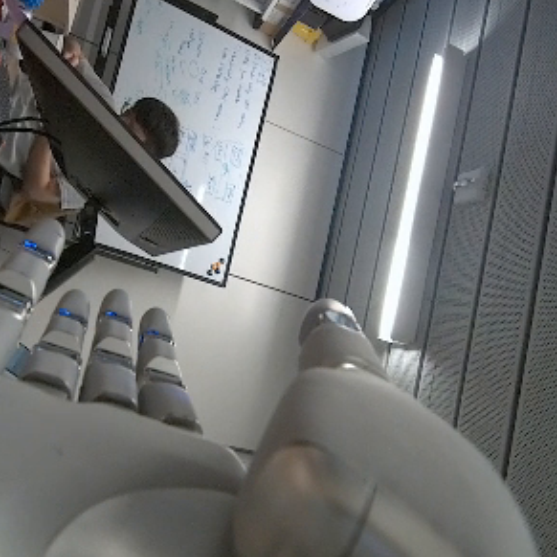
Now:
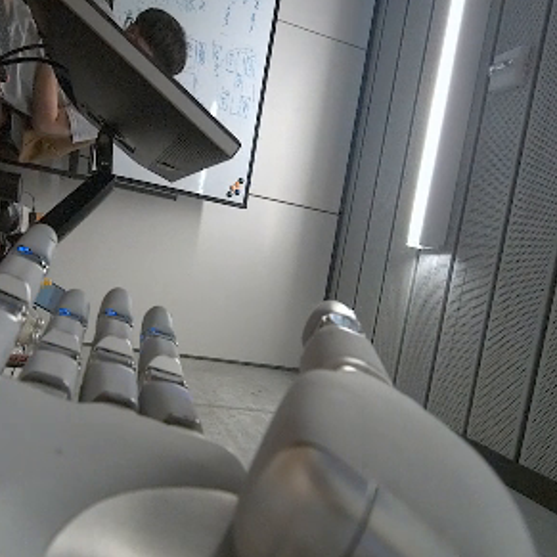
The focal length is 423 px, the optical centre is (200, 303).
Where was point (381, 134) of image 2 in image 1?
[356, 231]
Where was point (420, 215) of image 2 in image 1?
[391, 310]
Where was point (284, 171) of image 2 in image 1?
[263, 256]
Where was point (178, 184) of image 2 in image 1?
[160, 259]
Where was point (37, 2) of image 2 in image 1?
[39, 80]
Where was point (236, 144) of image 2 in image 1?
[216, 228]
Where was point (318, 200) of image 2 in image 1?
[295, 286]
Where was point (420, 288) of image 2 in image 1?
[391, 381]
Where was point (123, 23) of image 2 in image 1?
[120, 107]
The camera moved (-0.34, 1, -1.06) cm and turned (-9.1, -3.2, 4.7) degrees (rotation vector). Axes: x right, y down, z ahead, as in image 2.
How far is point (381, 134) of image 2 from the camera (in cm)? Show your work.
Same point in image 1: (356, 231)
Lens distortion: small, but non-square pixels can throw off triangulation
Estimated depth ~ 221.5 cm
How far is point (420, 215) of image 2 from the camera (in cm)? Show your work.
Same point in image 1: (391, 310)
Lens distortion: small, but non-square pixels can throw off triangulation
Estimated depth ~ 175.4 cm
